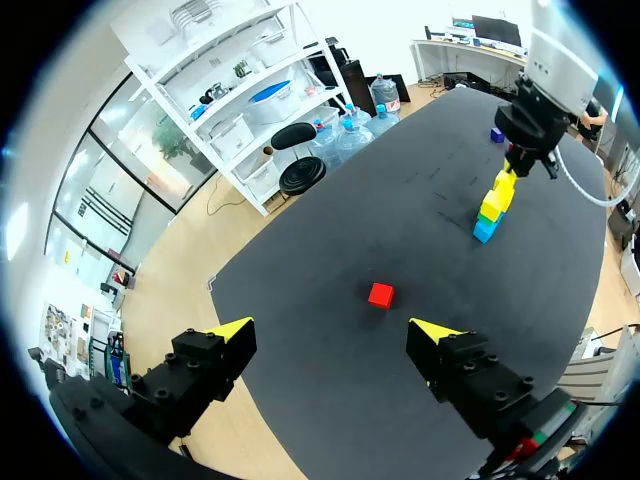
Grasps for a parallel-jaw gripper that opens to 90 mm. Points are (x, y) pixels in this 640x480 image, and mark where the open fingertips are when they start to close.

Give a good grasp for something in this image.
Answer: [[367, 295], [398, 302]]

